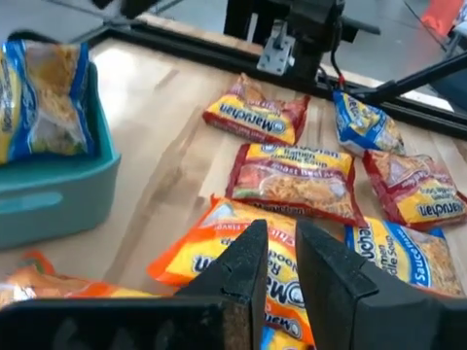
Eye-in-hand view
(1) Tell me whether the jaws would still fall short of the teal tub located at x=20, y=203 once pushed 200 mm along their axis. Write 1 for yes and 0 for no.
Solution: 0
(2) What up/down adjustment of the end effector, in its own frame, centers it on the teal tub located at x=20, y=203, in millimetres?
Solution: The up/down offset of the teal tub located at x=20, y=203 from the tool axis, in the end effector's frame, is 37 mm down.
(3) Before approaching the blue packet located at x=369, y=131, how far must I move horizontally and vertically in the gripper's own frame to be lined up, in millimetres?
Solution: To line the gripper up with the blue packet located at x=369, y=131 in its own frame, it should move 160 mm to the right and 40 mm down.
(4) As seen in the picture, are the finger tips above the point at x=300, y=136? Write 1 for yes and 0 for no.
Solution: 0.
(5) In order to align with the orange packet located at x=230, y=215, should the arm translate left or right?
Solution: That's left.
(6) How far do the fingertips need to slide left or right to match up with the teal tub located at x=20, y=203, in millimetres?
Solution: Estimate: 176 mm to the left.
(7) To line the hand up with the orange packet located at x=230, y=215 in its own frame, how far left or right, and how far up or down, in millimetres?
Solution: It's 32 mm to the left and 75 mm down.
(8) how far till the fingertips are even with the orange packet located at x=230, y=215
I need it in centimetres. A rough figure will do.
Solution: 16 cm more.
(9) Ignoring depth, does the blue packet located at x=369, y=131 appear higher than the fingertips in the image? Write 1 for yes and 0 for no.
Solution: 1.
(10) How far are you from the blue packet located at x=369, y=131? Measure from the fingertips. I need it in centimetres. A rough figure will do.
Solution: 40 cm in a straight line.
